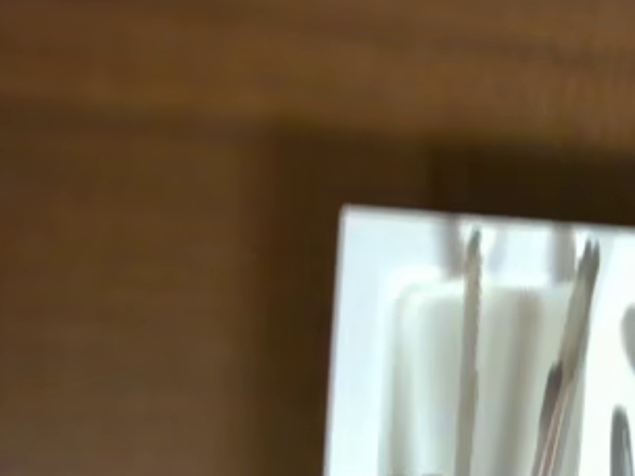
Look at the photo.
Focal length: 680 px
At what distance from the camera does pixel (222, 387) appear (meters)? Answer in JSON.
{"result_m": 0.290}
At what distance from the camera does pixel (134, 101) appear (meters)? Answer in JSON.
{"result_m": 0.299}
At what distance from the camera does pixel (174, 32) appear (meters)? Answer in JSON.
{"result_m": 0.300}
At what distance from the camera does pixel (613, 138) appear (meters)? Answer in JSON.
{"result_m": 0.284}
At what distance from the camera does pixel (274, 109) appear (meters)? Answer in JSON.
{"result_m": 0.295}
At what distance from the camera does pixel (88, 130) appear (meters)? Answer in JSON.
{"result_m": 0.299}
